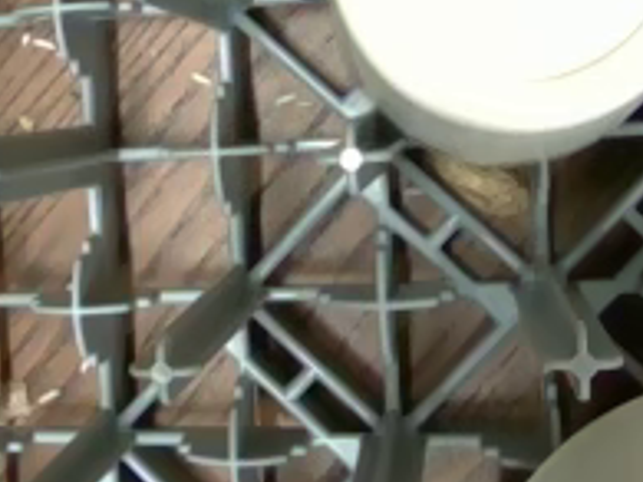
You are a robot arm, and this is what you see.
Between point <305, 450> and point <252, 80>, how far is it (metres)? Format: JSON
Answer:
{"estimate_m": 0.094}
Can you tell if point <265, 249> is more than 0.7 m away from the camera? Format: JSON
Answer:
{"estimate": false}
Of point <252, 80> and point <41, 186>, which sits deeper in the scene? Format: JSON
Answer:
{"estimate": "point <252, 80>"}
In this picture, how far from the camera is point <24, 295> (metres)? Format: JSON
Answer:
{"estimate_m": 0.286}
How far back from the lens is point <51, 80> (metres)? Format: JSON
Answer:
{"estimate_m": 0.285}
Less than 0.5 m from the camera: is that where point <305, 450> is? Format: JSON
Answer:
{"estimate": true}
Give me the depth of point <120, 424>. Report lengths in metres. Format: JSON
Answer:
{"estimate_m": 0.279}
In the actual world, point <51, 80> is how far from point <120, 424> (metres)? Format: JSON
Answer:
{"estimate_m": 0.094}
